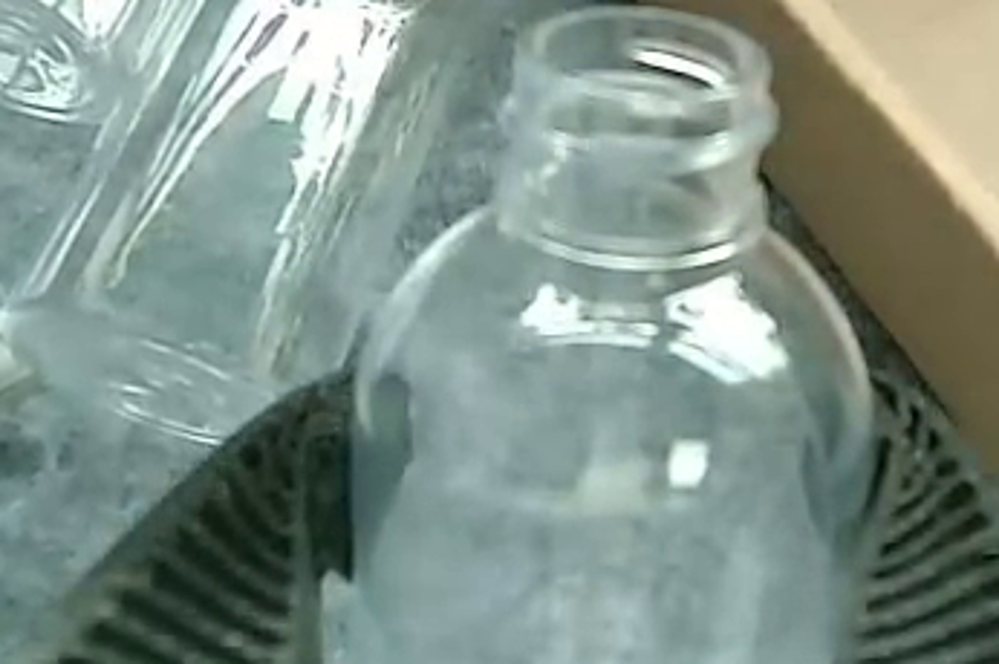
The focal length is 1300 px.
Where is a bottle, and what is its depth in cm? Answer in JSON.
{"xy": [613, 408], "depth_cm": 10.6}
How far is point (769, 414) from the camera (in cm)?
10.5
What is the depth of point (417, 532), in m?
0.11
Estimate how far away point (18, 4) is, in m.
0.22
